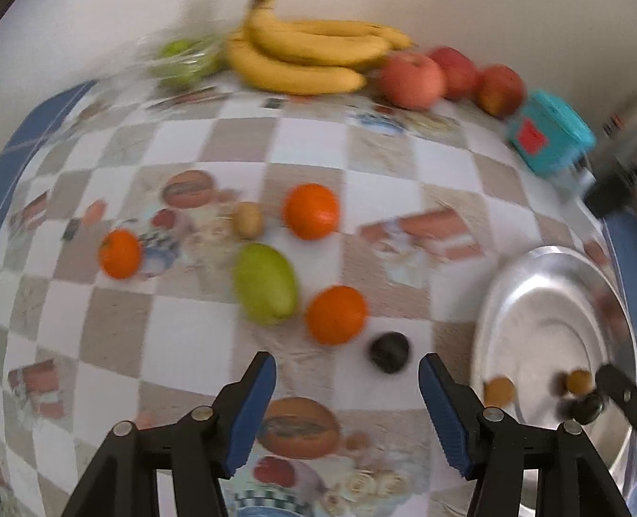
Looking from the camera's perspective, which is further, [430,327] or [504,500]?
[430,327]

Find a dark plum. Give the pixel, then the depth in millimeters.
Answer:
(389, 353), 158 millimeters

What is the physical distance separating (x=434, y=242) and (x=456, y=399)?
0.518 feet

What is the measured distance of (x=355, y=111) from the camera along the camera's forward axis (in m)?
0.275

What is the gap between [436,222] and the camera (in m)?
0.220

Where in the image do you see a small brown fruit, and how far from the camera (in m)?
[247, 219], 0.190 m

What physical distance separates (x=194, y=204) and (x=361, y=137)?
0.532 ft

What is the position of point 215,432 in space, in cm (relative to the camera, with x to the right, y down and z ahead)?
(-3.0, 4.8, 6.6)

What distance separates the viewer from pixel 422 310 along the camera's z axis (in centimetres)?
18.9

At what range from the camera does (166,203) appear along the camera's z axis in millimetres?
218

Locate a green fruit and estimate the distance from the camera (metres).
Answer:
(267, 284), 0.157 metres

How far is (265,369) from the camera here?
0.102m

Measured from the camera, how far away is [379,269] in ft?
0.660

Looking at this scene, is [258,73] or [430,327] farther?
[258,73]

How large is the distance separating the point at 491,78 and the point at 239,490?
49.3 centimetres

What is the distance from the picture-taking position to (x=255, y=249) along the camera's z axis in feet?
0.555

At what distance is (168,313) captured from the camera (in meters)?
0.179

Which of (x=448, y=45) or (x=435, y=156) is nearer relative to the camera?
(x=435, y=156)

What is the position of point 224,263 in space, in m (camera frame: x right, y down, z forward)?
(-0.067, 0.003, 0.198)

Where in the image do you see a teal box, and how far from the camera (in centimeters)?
[551,138], 22.1 centimeters

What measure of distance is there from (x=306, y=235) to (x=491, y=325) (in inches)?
5.79

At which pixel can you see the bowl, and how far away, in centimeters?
[523,289], 19.4 centimeters
